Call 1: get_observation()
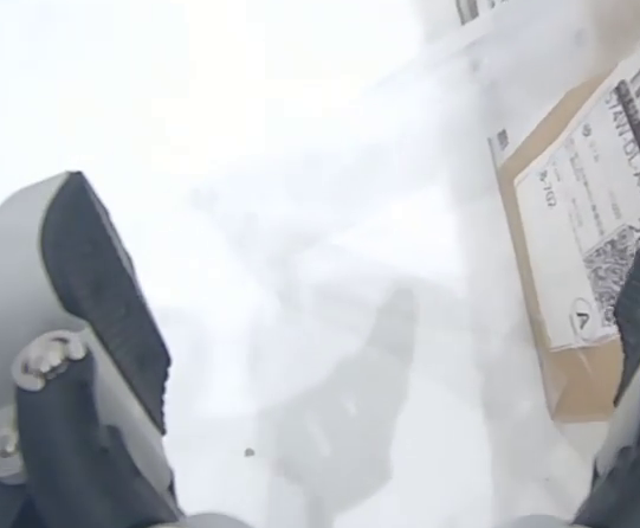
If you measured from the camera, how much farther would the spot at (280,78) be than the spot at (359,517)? 50 millimeters
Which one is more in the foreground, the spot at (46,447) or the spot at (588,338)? the spot at (46,447)
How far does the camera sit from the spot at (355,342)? 237 millimeters
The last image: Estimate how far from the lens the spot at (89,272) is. 97 millimeters
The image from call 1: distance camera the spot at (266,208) 251 millimeters
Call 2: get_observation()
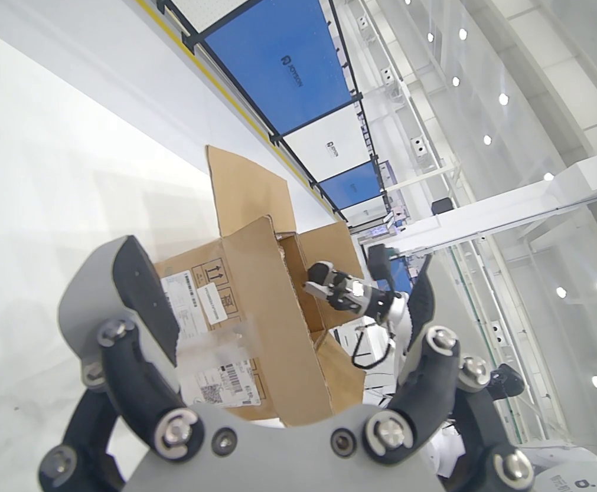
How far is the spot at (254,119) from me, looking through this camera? 3085 millimeters
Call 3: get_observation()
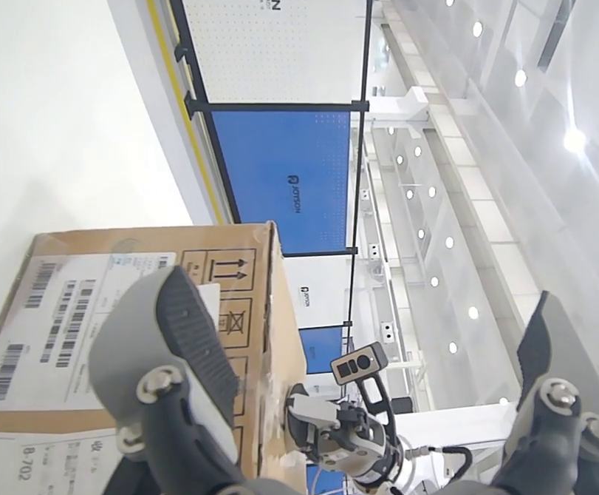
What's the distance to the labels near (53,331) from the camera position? 221 millimeters
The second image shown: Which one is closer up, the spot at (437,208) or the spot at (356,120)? the spot at (356,120)
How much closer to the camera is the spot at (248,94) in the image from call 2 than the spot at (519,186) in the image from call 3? 2488 millimeters
